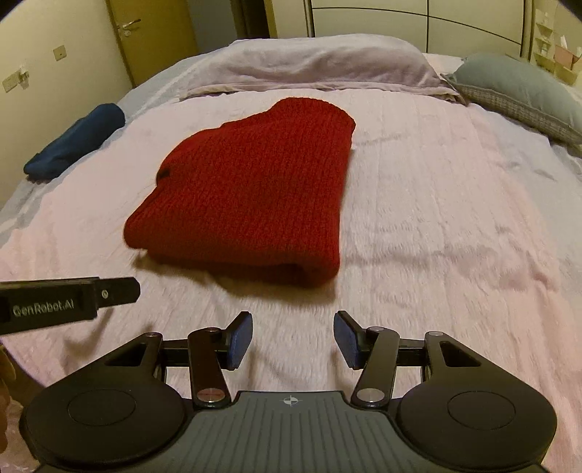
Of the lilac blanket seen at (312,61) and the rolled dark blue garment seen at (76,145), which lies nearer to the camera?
rolled dark blue garment
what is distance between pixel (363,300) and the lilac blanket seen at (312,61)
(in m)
0.635
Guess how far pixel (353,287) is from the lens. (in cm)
22.4
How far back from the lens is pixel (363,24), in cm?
147.4
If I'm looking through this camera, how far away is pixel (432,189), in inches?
12.0
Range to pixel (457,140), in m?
0.395
